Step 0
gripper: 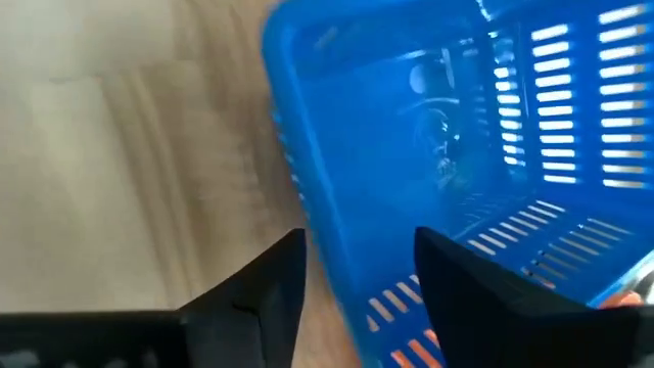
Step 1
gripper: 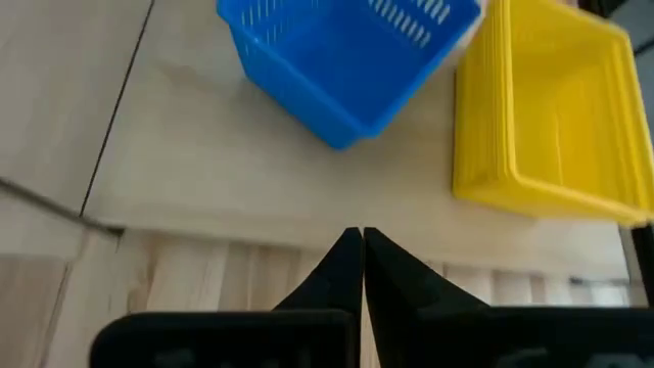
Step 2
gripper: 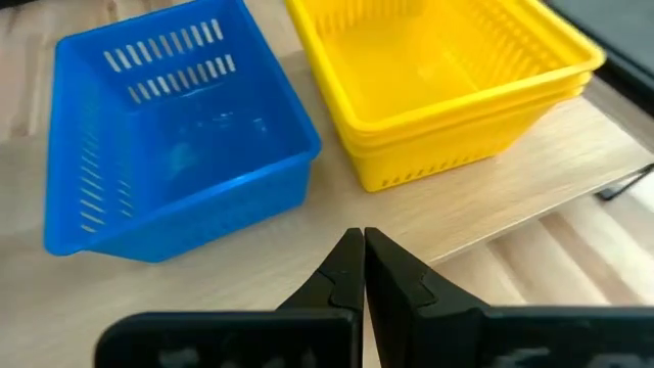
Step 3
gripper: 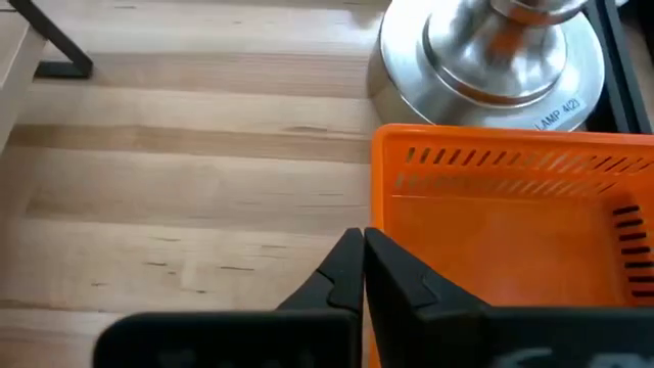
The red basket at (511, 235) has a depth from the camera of 179 mm.
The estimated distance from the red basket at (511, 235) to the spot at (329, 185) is 103 mm.
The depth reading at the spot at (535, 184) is 173 mm.
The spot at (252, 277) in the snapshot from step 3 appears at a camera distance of 173 mm.
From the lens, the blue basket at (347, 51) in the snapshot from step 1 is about 260 mm away.
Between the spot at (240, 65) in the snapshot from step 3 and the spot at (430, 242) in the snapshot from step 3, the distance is 159 mm.
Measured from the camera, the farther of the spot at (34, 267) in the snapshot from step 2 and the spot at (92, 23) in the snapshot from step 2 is the spot at (92, 23) in the snapshot from step 2.
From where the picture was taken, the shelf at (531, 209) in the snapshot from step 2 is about 185 mm away.
